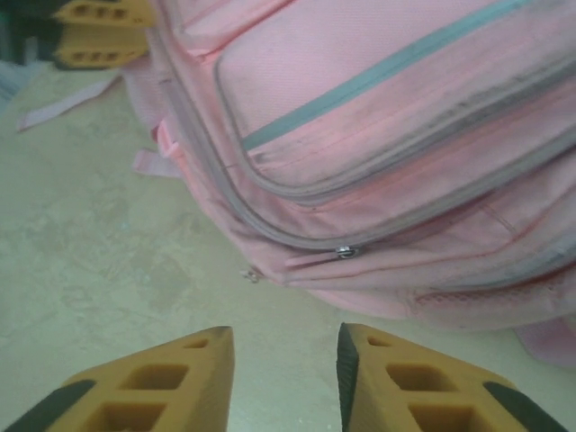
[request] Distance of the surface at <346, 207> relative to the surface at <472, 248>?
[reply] Around 0.066 m, point to point.
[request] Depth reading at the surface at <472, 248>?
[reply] Roughly 0.173 m.
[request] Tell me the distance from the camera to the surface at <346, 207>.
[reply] 0.195 m, roughly.
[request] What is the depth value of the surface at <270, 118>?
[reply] Its depth is about 0.215 m.
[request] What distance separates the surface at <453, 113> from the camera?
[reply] It's 0.174 m away.
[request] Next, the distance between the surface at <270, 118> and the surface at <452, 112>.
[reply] ~0.101 m
